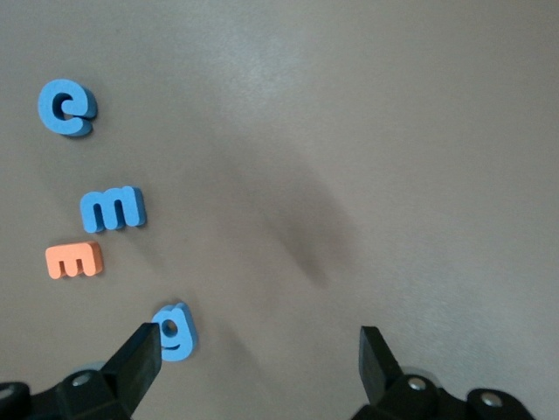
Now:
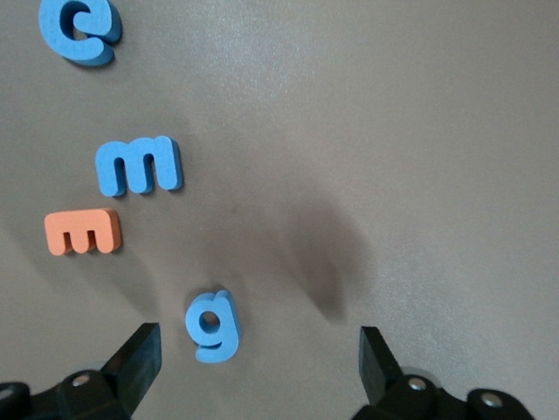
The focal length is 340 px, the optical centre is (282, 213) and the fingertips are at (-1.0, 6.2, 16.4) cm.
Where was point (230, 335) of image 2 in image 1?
[185, 338]
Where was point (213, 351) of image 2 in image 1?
[174, 351]
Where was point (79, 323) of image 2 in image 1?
[73, 331]
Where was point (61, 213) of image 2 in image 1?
[57, 246]
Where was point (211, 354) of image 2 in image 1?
[172, 354]
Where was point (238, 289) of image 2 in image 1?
[192, 301]
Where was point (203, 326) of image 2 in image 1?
[165, 332]
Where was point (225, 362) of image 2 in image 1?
[183, 360]
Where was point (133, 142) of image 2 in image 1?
[106, 191]
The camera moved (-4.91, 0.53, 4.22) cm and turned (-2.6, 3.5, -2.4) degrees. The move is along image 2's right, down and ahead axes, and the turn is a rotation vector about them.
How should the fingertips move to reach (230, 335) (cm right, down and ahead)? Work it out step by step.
Same point in image 1: (185, 338)
Lens distortion: small
With the camera's turn undone = (185, 338) rotated by (2.6, -3.5, 2.4) degrees = (159, 318)
Disparity in x = 159 - 230 = -71 px
Pixels from centre = 159 - 282 = -123 px
Depth = (focal length · move right - pixels from centre · move ahead) / disparity = (340 · (-4.91) - (-123) · 4.22) / (-71) = (-1669.4 - (-519.06)) / (-71) = -1150.34 / (-71) = 16.2 cm
Right of the camera = (x - centre x) · depth / focal length = (230 - 282) · 16.2 / 340 = -2.5 cm
Down from the camera = (y - centre y) · depth / focal length = (335 - 213) · 16.2 / 340 = 5.8 cm
From the fingertips = (right, down, depth) - fingertips = (-2.5, 5.8, 16.2) - (-1.0, 6.2, 16.4) = (-1.5, -0.4, -0.2) cm
Is that point where the fingertips would close? yes
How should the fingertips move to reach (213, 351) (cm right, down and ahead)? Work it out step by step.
Same point in image 1: (174, 351)
Lens distortion: small
With the camera's turn undone = (174, 351) rotated by (2.6, -3.5, 2.4) degrees = (147, 331)
Disparity in x = 147 - 213 = -66 px
Pixels from centre = 147 - 282 = -135 px
Depth = (focal length · move right - pixels from centre · move ahead) / disparity = (340 · (-4.91) - (-135) · 4.22) / (-66) = (-1669.4 - (-569.7)) / (-66) = -1099.7 / (-66) = 16.7 cm
Right of the camera = (x - centre x) · depth / focal length = (213 - 282) · 16.7 / 340 = -3.4 cm
Down from the camera = (y - centre y) · depth / focal length = (351 - 213) · 16.7 / 340 = 6.8 cm
From the fingertips = (right, down, depth) - fingertips = (-3.4, 6.8, 16.7) - (-1.0, 6.2, 16.4) = (-2.4, 0.6, 0.3) cm
Is that point where the fingertips would close? maybe
